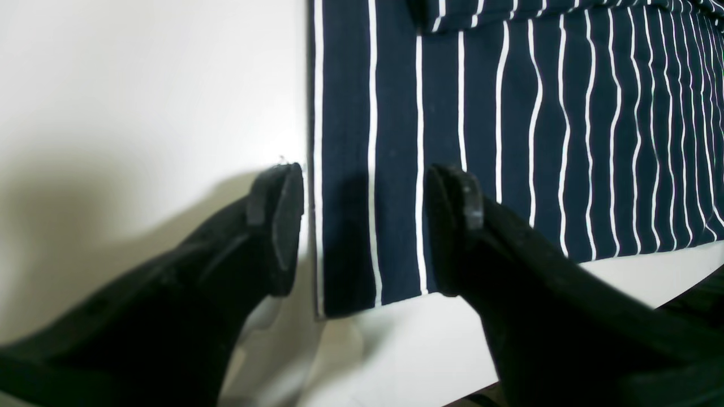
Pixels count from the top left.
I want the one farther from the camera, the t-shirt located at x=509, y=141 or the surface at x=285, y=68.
That's the t-shirt located at x=509, y=141.
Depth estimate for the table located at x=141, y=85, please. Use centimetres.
Approximately 11.7 cm.
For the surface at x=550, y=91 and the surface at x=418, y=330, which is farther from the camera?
That would be the surface at x=550, y=91.
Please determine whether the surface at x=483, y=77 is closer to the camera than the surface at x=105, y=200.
no
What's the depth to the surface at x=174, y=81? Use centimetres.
Somewhere near 12.1 cm.
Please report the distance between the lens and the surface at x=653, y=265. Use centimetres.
Depth: 25.2 cm.
